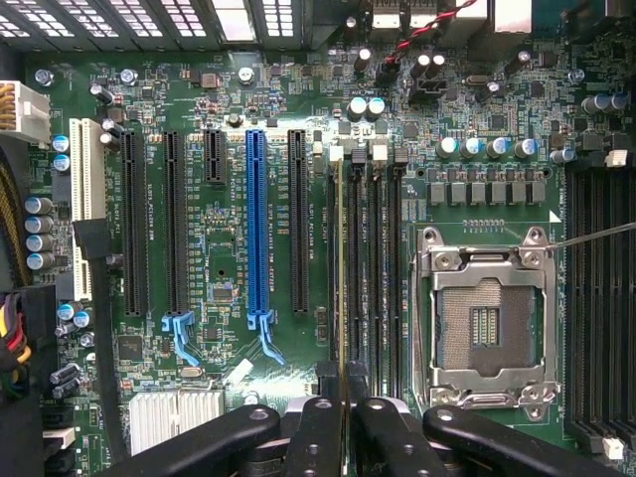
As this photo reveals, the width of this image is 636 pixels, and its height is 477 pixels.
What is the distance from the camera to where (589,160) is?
187mm

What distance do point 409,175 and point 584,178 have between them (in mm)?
92

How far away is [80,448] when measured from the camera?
20.0 centimetres

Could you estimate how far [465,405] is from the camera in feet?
0.657

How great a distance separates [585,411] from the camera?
204 millimetres

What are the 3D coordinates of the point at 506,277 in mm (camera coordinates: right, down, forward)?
(97, 18, 199)

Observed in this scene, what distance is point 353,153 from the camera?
181 millimetres

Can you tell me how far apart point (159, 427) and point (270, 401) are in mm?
56

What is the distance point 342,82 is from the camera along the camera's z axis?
0.655ft

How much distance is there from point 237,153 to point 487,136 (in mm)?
130

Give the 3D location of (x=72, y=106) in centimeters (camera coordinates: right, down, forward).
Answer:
(-12.4, -6.9, 19.5)

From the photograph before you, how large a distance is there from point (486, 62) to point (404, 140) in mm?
59

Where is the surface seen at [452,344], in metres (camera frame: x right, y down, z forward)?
(0.070, 0.052, 0.201)

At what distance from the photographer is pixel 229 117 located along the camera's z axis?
0.643ft

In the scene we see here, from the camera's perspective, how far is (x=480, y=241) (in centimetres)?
20.3

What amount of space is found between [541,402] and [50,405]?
0.830ft

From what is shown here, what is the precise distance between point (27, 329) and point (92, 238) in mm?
50

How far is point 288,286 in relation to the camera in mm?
201

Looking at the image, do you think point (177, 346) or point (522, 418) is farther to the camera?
point (522, 418)
